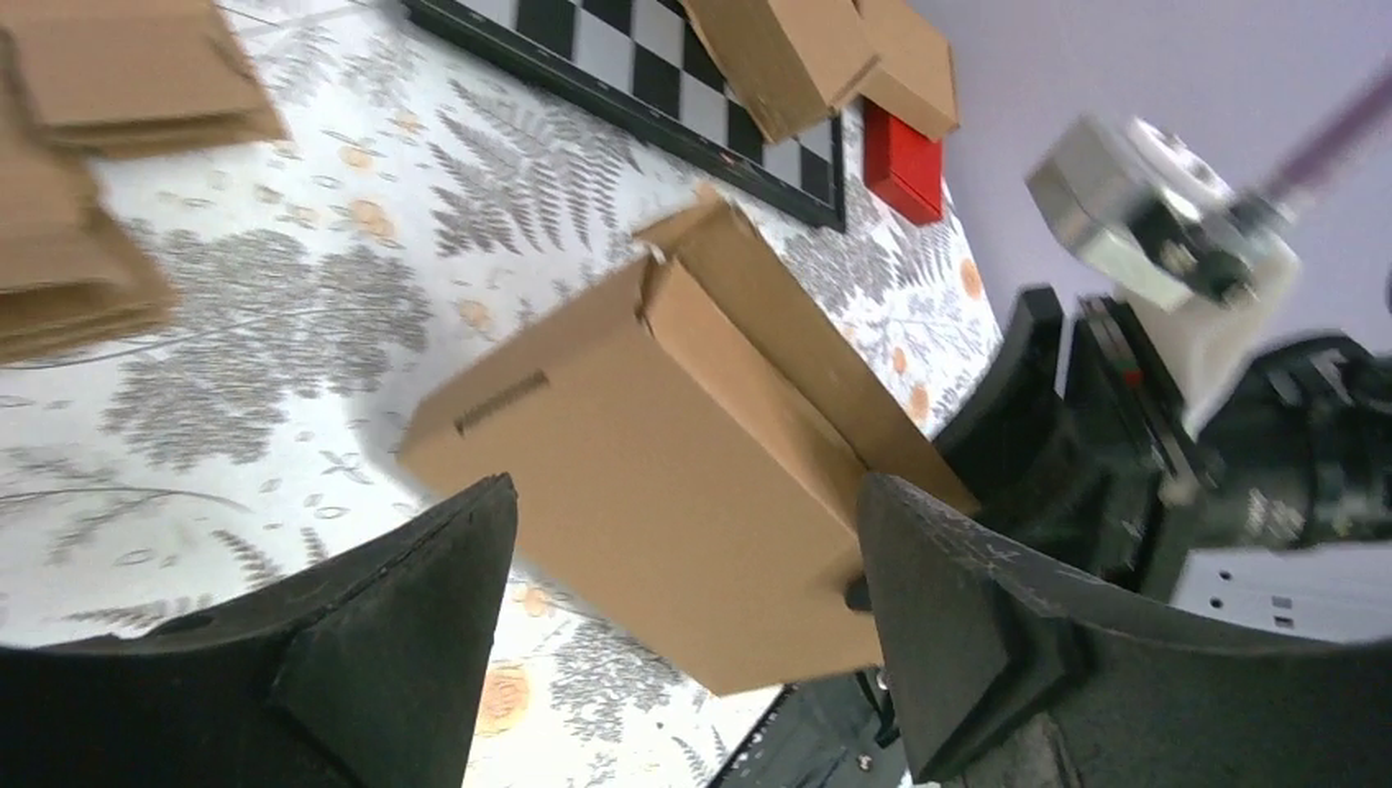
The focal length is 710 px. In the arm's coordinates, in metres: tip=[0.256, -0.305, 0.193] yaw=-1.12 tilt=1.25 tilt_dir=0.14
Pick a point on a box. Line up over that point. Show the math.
Box: pixel (683, 414)
Going straight down, the gripper lands at: (380, 534)
Error right in the picture ≈ 0.042 m
Error up in the picture ≈ 0.032 m
Picture right, in the arm's axes = (cos(yaw), sin(yaw)) = (cos(-1.12), sin(-1.12)) = (0.436, -0.900)
Picture up, in the arm's axes = (-sin(yaw), cos(yaw)) = (0.900, 0.436)
Move = error right · picture right + error up · picture up = 0.042 · (0.436, -0.900) + 0.032 · (0.900, 0.436) = (0.047, -0.024) m
Goal = tip + move = (0.256, -0.305) + (0.047, -0.024) = (0.303, -0.329) m
Distance to move = √(0.047² + (-0.024)²) = 0.053 m
Lined up to begin with (within 0.02 m)? 0.053 ≥ 0.02, so no
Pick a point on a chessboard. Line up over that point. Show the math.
Chessboard: pixel (611, 53)
Going straight down, the gripper lands at: (380, 534)
Error right in the picture ≈ 0.081 m
Error up in the picture ≈ 0.256 m
Picture right, in the arm's axes = (cos(yaw), sin(yaw)) = (cos(-1.12), sin(-1.12)) = (0.436, -0.900)
Picture up, in the arm's axes = (-sin(yaw), cos(yaw)) = (0.900, 0.436)
Move = error right · picture right + error up · picture up = 0.081 · (0.436, -0.900) + 0.256 · (0.900, 0.436) = (0.266, 0.039) m
Goal = tip + move = (0.256, -0.305) + (0.266, 0.039) = (0.522, -0.266) m
Distance to move = √(0.266² + 0.039²) = 0.269 m
Lined up to begin with (within 0.02 m)? 0.269 ≥ 0.02, so no
